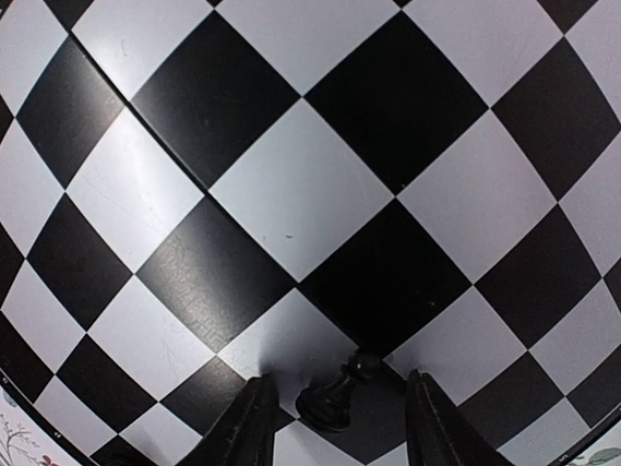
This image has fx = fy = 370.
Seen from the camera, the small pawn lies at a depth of 9 cm.
